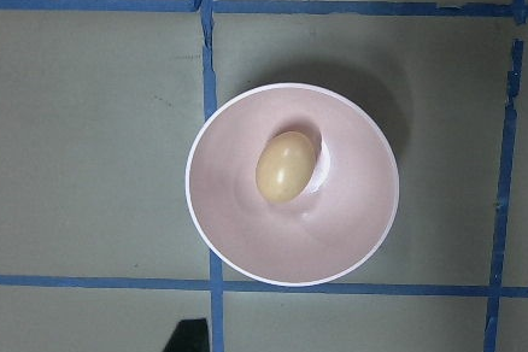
Straight-line range from the fingertips to the egg: 27.2 centimeters.
